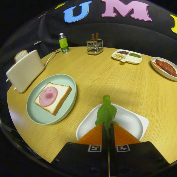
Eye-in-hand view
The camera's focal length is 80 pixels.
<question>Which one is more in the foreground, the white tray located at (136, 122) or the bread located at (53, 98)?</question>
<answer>The white tray.</answer>
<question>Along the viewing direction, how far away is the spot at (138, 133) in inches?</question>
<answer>5.2 in.</answer>
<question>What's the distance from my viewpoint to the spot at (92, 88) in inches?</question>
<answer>10.3 in.</answer>
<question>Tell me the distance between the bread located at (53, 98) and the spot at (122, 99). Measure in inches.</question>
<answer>8.2 in.</answer>
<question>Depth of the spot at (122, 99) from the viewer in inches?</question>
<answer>8.4 in.</answer>
